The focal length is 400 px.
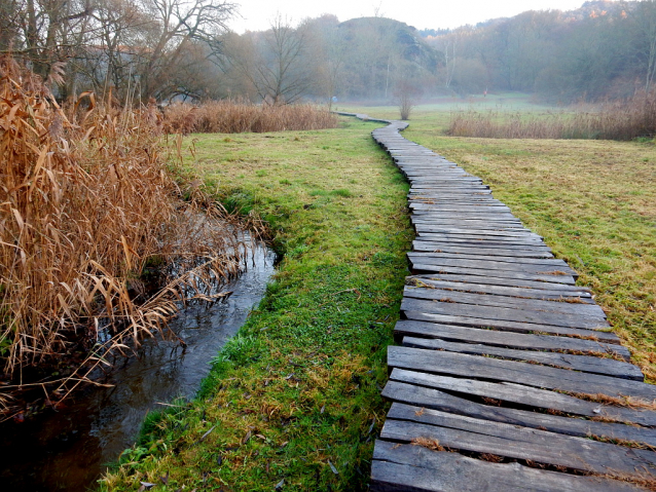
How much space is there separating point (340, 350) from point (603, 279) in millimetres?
2217

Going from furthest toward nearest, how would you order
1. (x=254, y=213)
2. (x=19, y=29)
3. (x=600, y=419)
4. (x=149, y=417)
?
1. (x=19, y=29)
2. (x=254, y=213)
3. (x=149, y=417)
4. (x=600, y=419)

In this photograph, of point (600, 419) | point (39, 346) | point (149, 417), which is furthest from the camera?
point (39, 346)

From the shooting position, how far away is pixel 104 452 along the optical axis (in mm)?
1923

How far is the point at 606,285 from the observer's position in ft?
9.99

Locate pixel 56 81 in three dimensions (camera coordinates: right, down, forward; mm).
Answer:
(-1935, -1171, 2869)

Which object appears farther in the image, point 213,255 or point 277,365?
point 213,255

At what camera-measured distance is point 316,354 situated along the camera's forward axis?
2367 mm

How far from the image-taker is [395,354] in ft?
6.39

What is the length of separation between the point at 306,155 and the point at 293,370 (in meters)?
6.70

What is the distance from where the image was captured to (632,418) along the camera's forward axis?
5.07 ft

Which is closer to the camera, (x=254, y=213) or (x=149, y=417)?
(x=149, y=417)

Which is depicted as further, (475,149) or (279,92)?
(279,92)

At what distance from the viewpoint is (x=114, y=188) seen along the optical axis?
2709 millimetres

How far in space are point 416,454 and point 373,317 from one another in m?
1.33

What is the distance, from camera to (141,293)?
10.2 feet

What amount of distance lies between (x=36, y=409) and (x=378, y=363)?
185cm

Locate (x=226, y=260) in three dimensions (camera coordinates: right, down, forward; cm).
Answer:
(-91, 13, 364)

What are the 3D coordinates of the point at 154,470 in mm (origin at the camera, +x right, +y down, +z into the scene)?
(-714, 928, 1661)

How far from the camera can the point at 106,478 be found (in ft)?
5.50

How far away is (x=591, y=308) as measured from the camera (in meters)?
2.33

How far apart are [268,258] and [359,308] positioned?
168cm

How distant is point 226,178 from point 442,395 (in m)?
5.13
